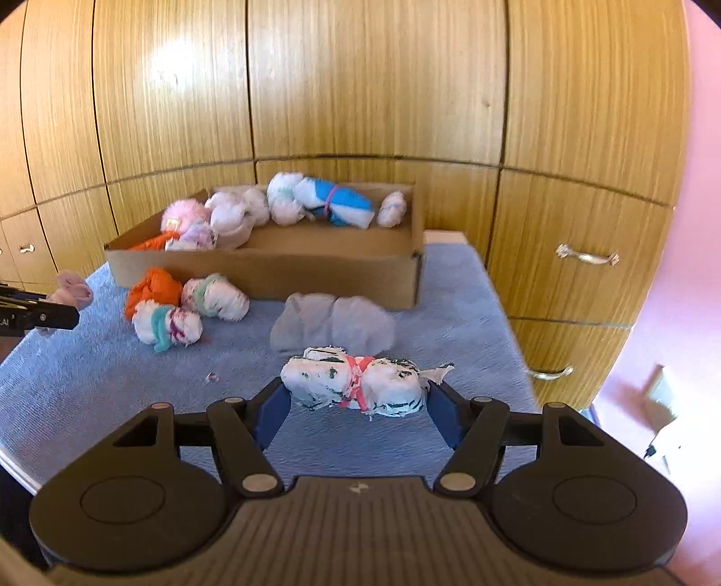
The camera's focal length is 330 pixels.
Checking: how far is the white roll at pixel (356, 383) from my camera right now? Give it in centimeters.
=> Roughly 12.2 cm.
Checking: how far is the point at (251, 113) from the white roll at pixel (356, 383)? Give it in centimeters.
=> Roughly 40.0 cm.
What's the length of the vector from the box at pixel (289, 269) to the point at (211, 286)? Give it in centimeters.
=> Roughly 5.8 cm.
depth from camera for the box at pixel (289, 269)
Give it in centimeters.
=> Roughly 23.3 cm.
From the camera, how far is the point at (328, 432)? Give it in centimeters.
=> Roughly 16.0 cm.
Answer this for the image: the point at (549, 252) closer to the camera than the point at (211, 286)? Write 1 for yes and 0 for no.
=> 0
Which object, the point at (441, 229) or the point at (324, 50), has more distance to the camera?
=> The point at (441, 229).
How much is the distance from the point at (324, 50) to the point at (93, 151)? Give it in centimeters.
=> Roughly 43.4 cm.
